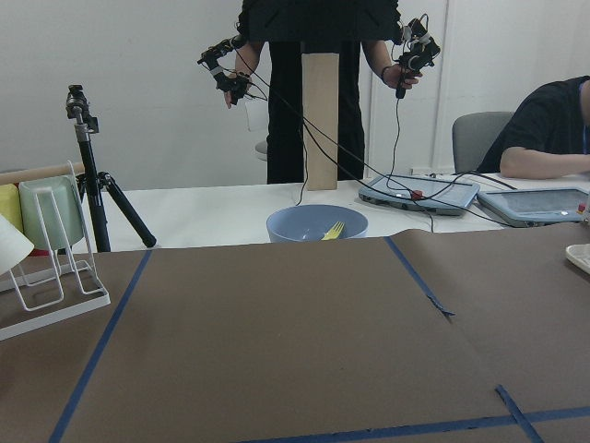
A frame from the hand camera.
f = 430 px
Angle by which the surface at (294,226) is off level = 57 deg
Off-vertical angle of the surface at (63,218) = 2 deg
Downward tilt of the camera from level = 22 deg
